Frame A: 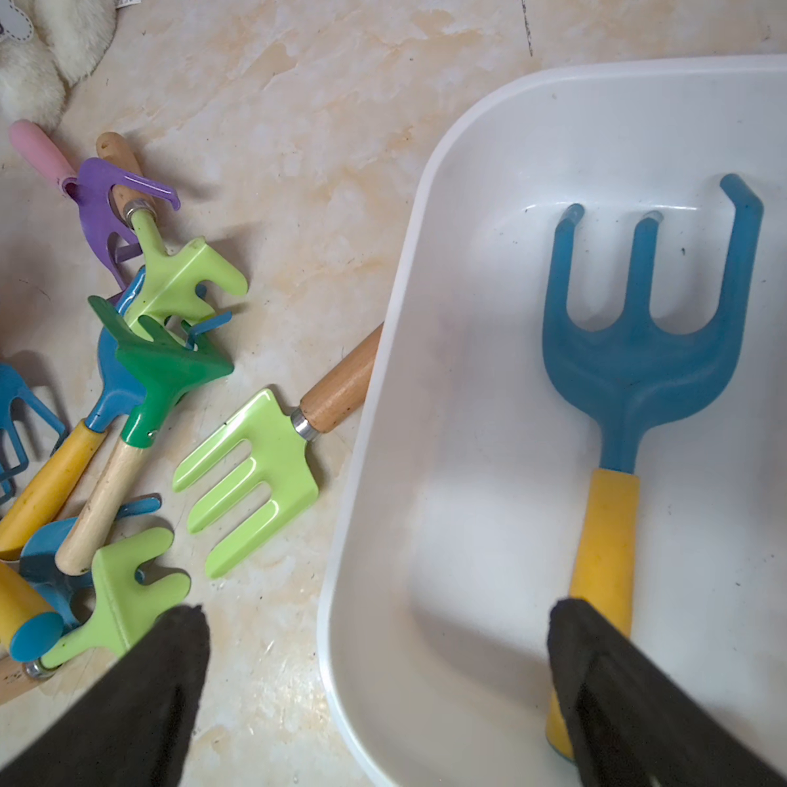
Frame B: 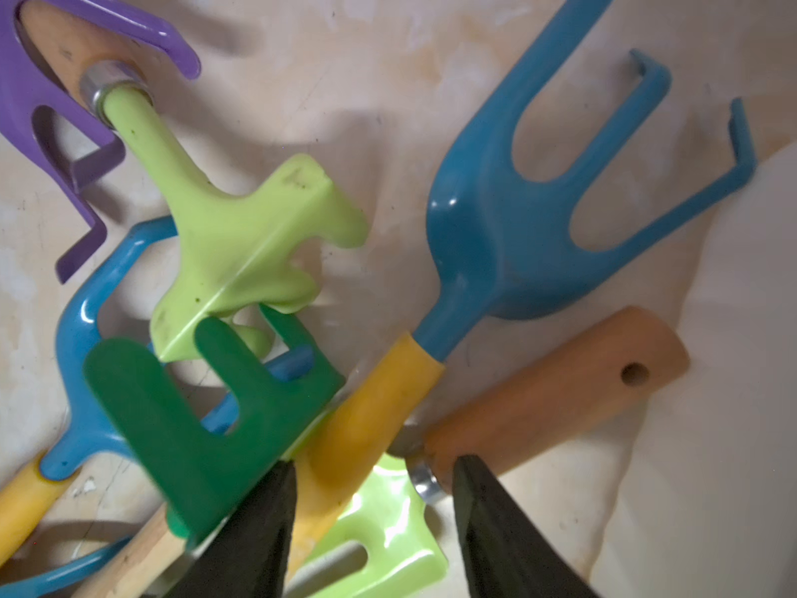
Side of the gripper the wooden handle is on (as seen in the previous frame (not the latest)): left
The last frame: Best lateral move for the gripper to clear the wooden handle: left.
